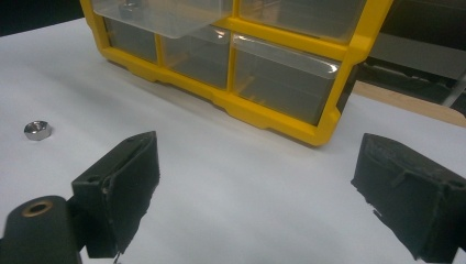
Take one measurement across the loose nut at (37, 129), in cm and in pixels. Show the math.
Actual span ≈ 2.2 cm
Edges: (37, 121), (37, 140)
Apparent span = 140 - 121 = 19 px
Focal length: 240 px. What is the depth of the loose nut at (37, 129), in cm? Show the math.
Depth = focal length * actual span / apparent span = 240 * 2.2 / 19 = 27.8 cm
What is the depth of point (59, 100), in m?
0.32
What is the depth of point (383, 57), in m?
1.52
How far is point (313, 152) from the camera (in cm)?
27.9
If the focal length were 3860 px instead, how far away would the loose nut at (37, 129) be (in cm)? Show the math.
Depth = focal length * actual span / apparent span = 3860 * 2.2 / 19 = 446.9 cm
